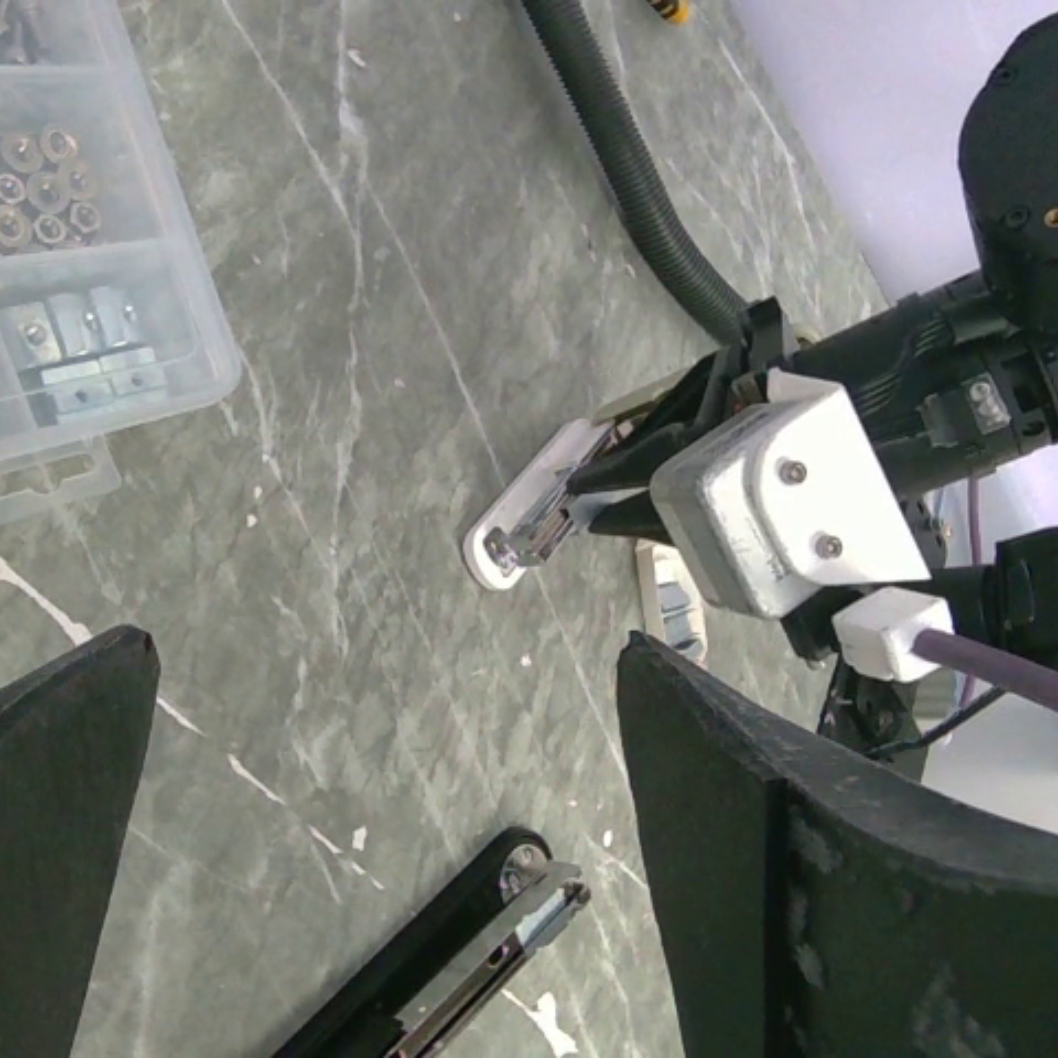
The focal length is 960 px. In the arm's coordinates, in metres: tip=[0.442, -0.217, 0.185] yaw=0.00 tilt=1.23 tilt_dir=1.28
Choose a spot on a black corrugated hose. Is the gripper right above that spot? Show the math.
Black corrugated hose: at (699, 287)
Where the gripper would land: (31, 699)
Error right in the picture ≈ 0.329 m
Error up in the picture ≈ 0.240 m
Picture right, in the arm's axes = (cos(yaw), sin(yaw)) = (cos(0.00), sin(0.00)) = (1.000, 0.000)
Picture up, in the arm's axes = (-sin(yaw), cos(yaw)) = (0.000, 1.000)
Move = error right × picture right + error up × picture up = 0.329 × (1.000, 0.000) + 0.240 × (0.000, 1.000) = (0.329, 0.240) m
Goal = tip + move = (0.442, -0.217) + (0.329, 0.240) = (0.771, 0.023) m
Length of the move = √(0.329² + 0.240²) = 0.407 m
Lined up (within 0.02 m)? 0.407 ≥ 0.02, so no
